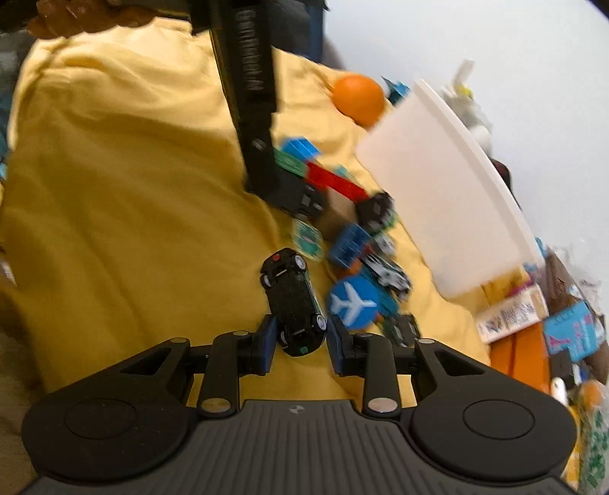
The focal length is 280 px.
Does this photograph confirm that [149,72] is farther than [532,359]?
No

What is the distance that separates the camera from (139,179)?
14.9cm

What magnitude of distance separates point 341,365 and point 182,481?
0.074 meters

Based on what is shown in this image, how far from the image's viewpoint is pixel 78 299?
0.317 feet

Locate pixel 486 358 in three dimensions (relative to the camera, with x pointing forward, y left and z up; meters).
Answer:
(0.315, -0.261, -0.147)

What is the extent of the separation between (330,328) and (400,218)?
0.255m

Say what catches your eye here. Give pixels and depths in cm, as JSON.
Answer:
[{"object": "blue airplane disc", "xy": [354, 303], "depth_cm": 19.5}, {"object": "yellow cloth", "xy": [114, 183], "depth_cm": 13.6}, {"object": "black car", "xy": [293, 301], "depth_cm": 14.1}]

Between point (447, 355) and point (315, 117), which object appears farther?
point (315, 117)

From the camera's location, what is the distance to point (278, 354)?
0.155 m

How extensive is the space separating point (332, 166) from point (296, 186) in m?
0.110

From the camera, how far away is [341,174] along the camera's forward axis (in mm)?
273

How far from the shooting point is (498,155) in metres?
0.627

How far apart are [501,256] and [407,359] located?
0.253 metres

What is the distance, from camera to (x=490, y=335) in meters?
0.353

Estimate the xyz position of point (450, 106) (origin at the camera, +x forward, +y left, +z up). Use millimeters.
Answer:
(594, -393, 385)

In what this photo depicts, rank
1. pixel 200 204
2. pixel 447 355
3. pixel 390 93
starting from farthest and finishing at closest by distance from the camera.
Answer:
pixel 390 93
pixel 200 204
pixel 447 355

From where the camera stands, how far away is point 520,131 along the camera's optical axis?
0.558 m

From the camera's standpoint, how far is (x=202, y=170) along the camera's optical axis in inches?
7.33
